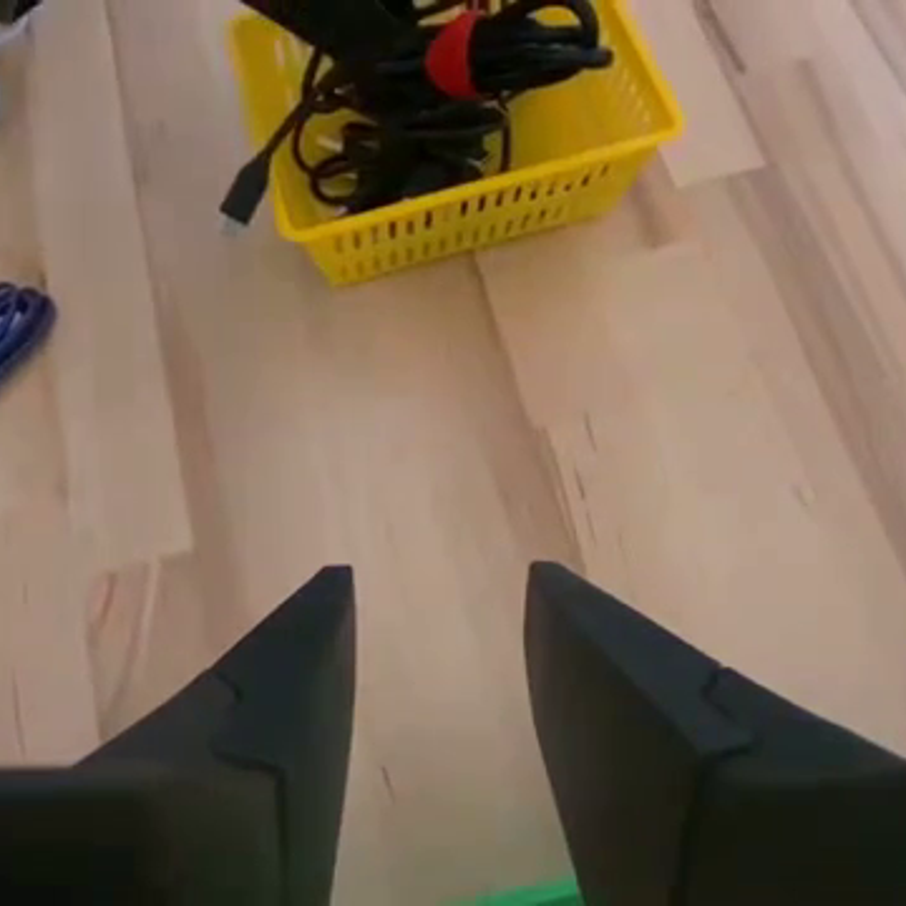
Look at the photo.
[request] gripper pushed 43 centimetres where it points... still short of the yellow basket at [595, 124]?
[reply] nope
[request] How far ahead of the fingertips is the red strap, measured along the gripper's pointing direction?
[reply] 22.6 centimetres
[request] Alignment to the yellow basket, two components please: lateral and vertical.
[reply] 8.3 centimetres to the right; 6.6 centimetres up
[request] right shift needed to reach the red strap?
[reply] yep
